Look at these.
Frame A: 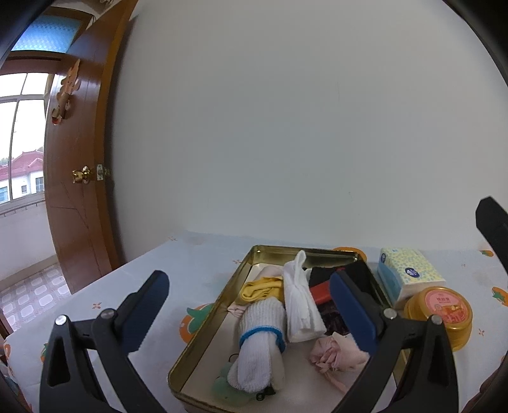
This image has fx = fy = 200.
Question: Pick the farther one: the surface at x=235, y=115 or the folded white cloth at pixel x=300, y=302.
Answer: surface at x=235, y=115

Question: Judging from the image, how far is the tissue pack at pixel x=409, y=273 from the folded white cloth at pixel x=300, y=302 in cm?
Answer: 18.7

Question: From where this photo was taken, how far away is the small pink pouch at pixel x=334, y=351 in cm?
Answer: 12.8

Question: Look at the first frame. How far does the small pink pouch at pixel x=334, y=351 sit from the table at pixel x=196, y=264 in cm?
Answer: 30.7

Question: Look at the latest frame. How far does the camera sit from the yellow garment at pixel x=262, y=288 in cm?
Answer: 21.6

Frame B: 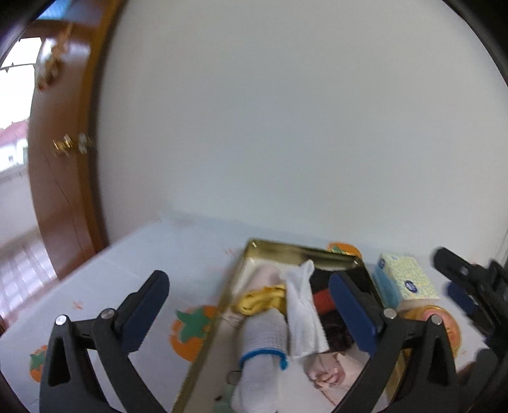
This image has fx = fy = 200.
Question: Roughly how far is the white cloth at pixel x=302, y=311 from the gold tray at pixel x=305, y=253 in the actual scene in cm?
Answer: 14.9

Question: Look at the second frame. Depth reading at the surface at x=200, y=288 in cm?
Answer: 26.4

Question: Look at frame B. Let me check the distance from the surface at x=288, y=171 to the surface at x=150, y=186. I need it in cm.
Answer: 39.6

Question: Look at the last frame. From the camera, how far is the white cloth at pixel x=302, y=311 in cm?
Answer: 17.4

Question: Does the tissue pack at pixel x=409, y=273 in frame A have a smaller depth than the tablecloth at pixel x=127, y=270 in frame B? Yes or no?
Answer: Yes

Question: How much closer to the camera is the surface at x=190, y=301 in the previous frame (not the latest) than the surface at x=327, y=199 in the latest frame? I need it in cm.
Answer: 15.1

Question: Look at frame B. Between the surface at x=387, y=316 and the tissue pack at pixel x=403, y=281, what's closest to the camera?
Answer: surface at x=387, y=316

